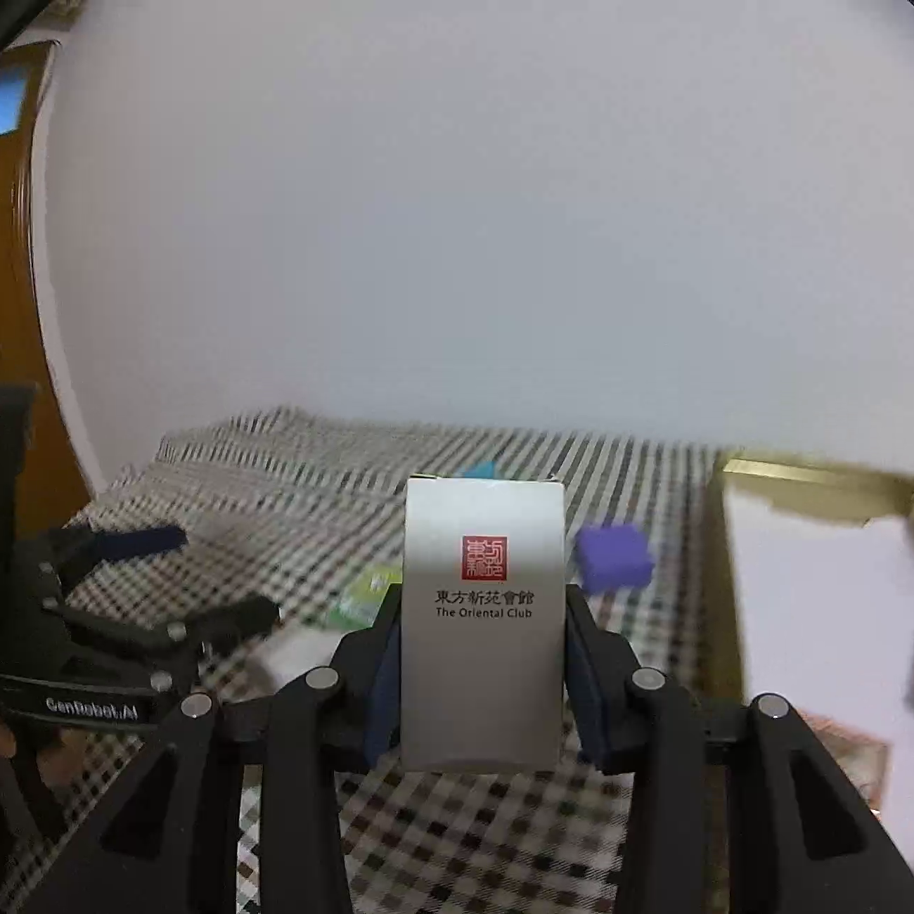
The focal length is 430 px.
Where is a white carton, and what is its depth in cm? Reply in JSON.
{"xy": [485, 560], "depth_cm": 10.6}
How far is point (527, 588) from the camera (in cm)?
10.5
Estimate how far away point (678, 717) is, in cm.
6.6
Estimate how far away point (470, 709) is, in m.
0.097
